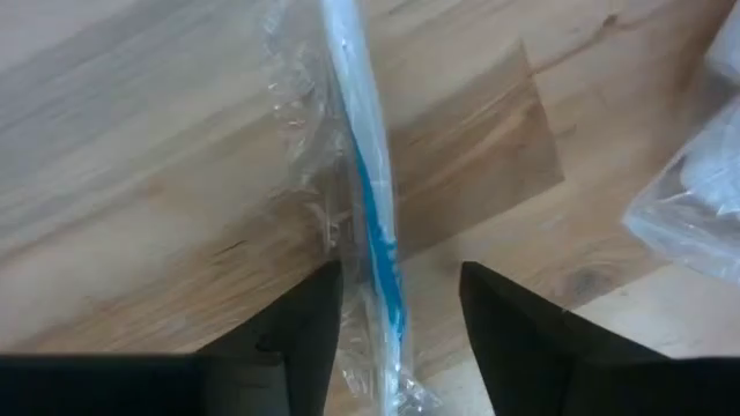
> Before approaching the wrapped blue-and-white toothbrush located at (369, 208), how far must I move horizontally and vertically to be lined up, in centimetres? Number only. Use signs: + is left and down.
[1.1, -2.0]
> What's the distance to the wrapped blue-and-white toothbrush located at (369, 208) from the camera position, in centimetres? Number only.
10.5
